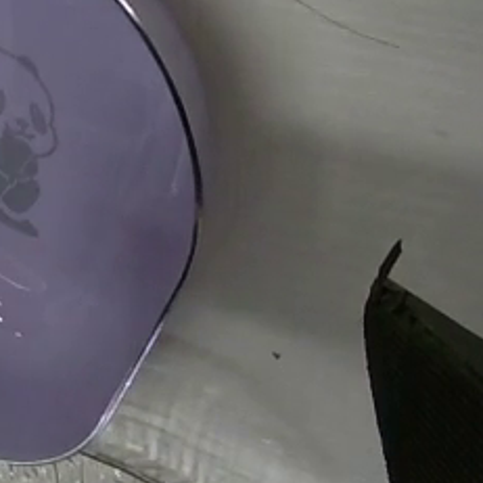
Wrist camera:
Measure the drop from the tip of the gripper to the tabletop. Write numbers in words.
Four centimetres

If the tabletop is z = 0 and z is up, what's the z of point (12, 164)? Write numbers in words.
Zero centimetres

